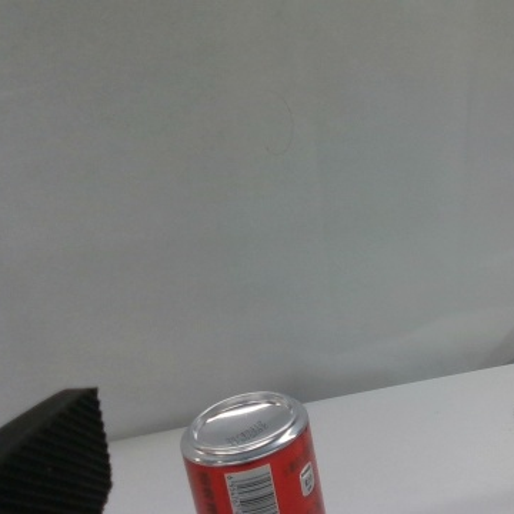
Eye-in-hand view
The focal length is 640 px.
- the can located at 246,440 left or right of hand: left
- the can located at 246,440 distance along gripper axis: 12.8 centimeters
